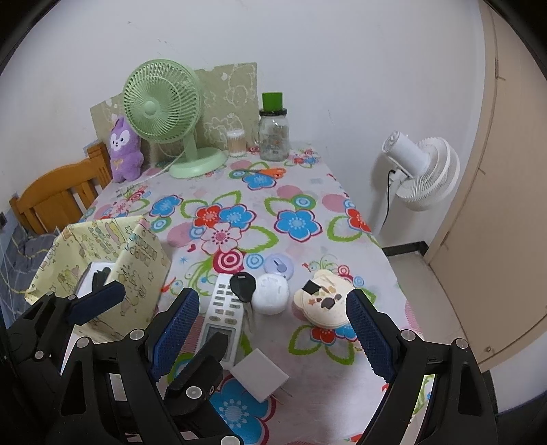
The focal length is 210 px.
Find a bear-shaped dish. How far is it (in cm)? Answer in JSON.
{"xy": [325, 305], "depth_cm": 23.7}
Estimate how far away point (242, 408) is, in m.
0.16
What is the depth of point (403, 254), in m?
1.20
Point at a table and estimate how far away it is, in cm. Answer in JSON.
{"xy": [301, 192], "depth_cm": 43.2}
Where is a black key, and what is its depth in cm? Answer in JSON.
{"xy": [242, 284], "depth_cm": 24.2}
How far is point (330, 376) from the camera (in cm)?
18.1
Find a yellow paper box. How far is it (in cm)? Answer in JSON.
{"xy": [144, 253], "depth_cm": 22.7}
